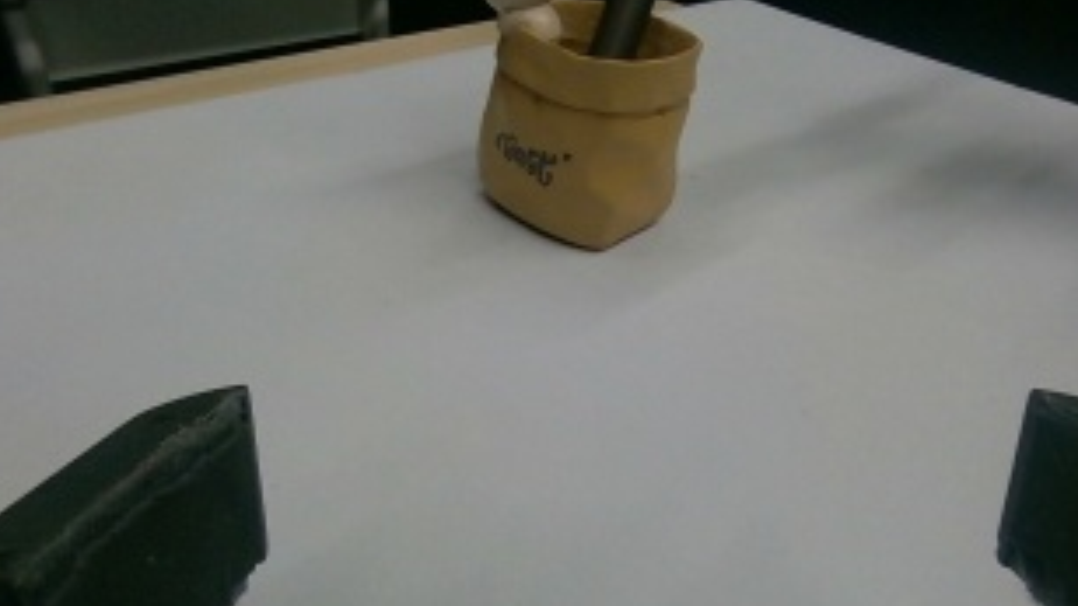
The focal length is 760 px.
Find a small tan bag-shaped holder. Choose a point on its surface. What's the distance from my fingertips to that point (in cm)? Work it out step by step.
Where the fingertips would meet: at (632, 407), depth ~ 11.2 cm
Small tan bag-shaped holder: at (586, 113), depth ~ 27.3 cm
Ahead = object depth - fingertip depth = 27.3 - 11.2 = 16.1 cm
Right of the fingertips ~ -0.1 cm
Down from the fingertips ~ -9.6 cm
Total distance = sqrt(ahead**2 + right**2 + down**2) = sqrt(16.1**2 + (-0.1)**2 + (-9.6)**2) = 18.7 cm
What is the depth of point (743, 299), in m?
0.293
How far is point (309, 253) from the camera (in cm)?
28.6
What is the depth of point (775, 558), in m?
0.198
